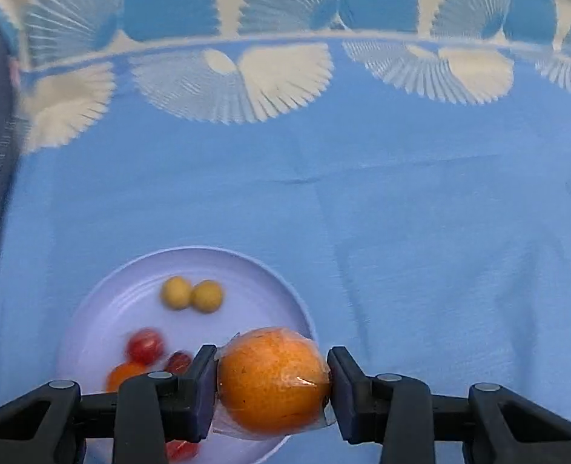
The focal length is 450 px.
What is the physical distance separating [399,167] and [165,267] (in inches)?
10.71

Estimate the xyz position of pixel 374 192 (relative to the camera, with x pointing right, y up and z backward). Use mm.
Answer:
(92, 41, -459)

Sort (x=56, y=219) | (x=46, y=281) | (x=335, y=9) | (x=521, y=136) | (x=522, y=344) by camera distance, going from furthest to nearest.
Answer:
(x=335, y=9)
(x=521, y=136)
(x=56, y=219)
(x=46, y=281)
(x=522, y=344)

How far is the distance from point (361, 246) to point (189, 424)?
0.339 meters

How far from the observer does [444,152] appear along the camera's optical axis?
49.7cm

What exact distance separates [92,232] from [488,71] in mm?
592

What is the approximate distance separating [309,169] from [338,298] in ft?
0.521

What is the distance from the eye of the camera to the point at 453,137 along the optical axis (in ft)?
1.692

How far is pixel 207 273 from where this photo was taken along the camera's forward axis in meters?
0.378

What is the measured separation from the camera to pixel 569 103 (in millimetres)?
577

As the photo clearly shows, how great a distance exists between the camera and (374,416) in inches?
3.70

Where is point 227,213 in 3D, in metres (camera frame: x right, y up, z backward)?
(-0.057, 0.018, -0.442)

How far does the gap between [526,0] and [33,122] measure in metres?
0.797

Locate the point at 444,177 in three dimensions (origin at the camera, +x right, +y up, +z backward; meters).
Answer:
(0.175, 0.060, -0.473)

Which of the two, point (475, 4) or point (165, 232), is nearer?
point (165, 232)

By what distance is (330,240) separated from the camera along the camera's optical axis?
0.422 metres

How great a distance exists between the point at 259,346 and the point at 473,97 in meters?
0.562

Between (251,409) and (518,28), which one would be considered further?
(518,28)

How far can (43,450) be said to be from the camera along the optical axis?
0.204 ft

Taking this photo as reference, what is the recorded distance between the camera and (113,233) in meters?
0.423

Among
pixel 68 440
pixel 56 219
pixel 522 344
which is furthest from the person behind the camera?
pixel 56 219

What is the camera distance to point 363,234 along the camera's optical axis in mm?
426

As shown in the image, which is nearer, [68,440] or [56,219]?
[68,440]
